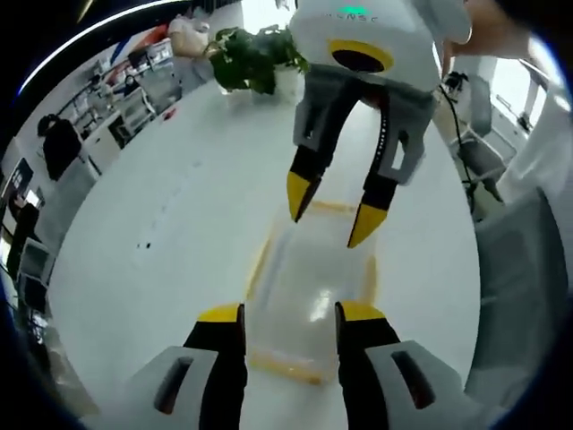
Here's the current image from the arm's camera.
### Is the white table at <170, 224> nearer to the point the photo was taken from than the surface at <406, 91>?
No.

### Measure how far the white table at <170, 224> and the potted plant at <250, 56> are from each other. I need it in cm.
46.7 centimetres.

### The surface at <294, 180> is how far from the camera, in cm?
15.9 centimetres.

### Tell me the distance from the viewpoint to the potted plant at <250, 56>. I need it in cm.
37.3 centimetres.

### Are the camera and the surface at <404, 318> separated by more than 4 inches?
Yes.

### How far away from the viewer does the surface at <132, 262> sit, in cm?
26.1 centimetres.

